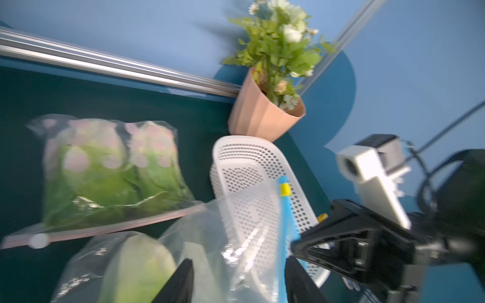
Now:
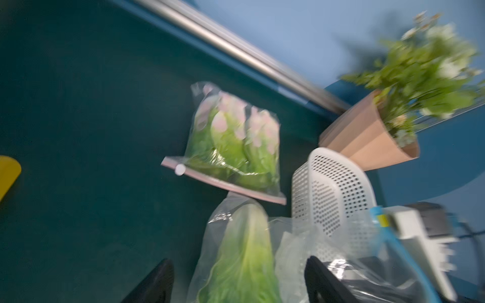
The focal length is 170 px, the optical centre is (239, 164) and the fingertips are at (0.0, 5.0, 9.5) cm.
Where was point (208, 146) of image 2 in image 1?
[66, 196]
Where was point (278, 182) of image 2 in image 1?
[188, 191]
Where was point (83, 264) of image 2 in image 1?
out of view
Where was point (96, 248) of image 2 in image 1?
out of view
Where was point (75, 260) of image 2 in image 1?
out of view
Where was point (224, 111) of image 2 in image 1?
[81, 144]
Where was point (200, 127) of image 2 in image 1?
[51, 175]
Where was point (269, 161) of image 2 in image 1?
[166, 175]
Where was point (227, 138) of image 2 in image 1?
[94, 174]
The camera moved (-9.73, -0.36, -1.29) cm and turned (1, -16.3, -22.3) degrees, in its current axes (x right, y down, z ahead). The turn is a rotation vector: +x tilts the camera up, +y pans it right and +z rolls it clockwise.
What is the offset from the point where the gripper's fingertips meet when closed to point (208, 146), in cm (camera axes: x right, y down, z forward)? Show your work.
Same point in image 1: (66, 196)
Lens distortion: small
Without the rotation = (66, 196) rotated by (-1, 16.3, 22.3) degrees = (143, 146)
Disparity in x = 143 - 208 = -65 px
Pixels from centre = 143 - 239 = -96 px
Depth = (focal length · move right - pixels from centre · move ahead) / disparity = (170 · (-9.73) - (-96) · (-1.29)) / (-65) = (-1654.1 - 123.84) / (-65) = -1777.94 / (-65) = 27.4 cm
Right of the camera ≈ -5.0 cm
Down from the camera ≈ -2.7 cm
Offset = (right, down, depth) - fingertips = (-5.0, -2.7, 27.4) - (0.0, 5.0, 9.5) = (-5.0, -7.7, 17.9) cm
Would closing now pinch that exact spot? no
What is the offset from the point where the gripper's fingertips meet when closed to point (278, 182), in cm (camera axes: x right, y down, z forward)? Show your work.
Same point in image 1: (188, 191)
Lens distortion: small
Without the rotation = (188, 191) rotated by (-1, 16.3, 22.3) degrees = (230, 181)
Disparity in x = 230 - 278 = -48 px
Pixels from centre = 230 - 239 = -9 px
Depth = (focal length · move right - pixels from centre · move ahead) / disparity = (170 · (-9.73) - (-9) · (-1.29)) / (-48) = (-1654.1 - 11.61) / (-48) = -1665.71 / (-48) = 34.7 cm
Right of the camera ≈ 7.9 cm
Down from the camera ≈ 3.5 cm
Offset = (right, down, depth) - fingertips = (7.9, 3.5, 34.7) - (0.0, 5.0, 9.5) = (7.9, -1.5, 25.2) cm
Would closing now pinch that exact spot? no
